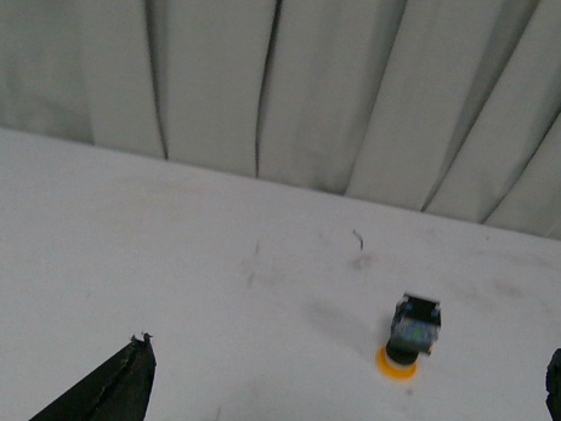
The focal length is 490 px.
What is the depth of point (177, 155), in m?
0.64
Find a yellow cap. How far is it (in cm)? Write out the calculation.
Pixel: (387, 365)
Opposite edges: (376, 356), (414, 374)
Apparent size = √((414 − 376)² + (374 − 356)²) = 42 px
Physical size ≈ 3.7 cm
Depth = focal length × physical size ÷ apparent size = 490 × 3.7 ÷ 42 = 43.2 cm
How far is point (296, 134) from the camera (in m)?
0.59
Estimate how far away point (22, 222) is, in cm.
52.2
